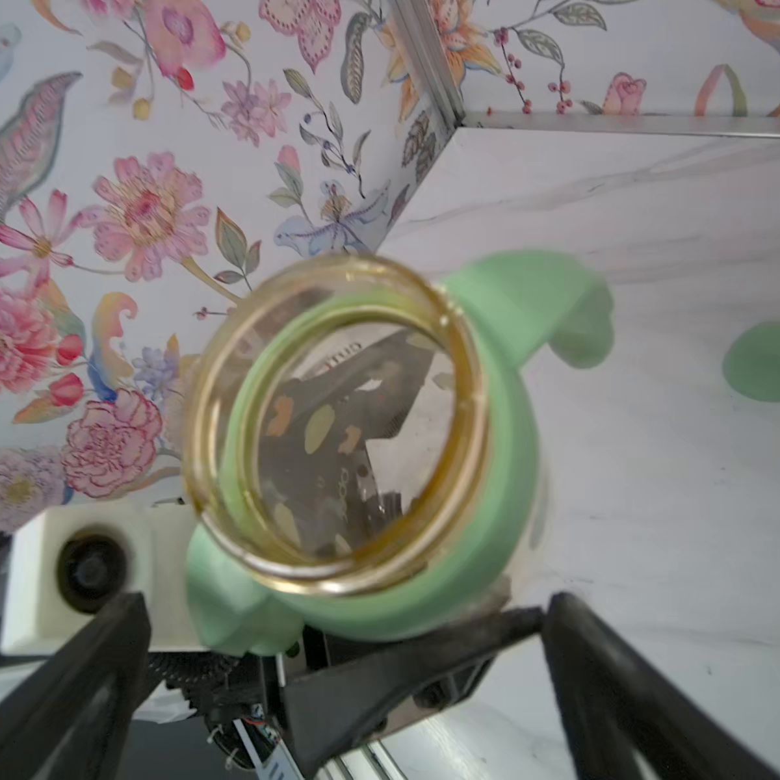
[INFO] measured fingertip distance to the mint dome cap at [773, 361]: 447 millimeters
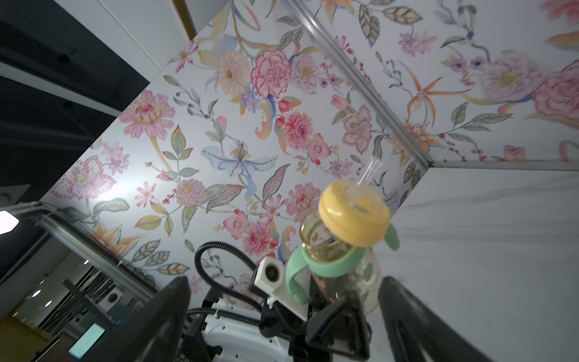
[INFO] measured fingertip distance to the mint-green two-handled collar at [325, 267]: 96 millimeters
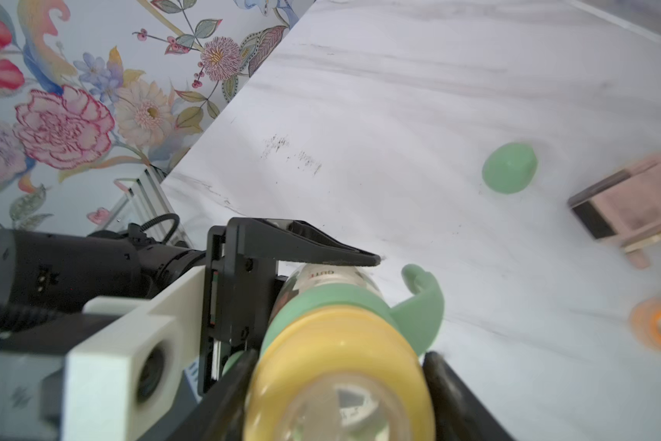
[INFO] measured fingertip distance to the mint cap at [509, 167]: 326 millimeters
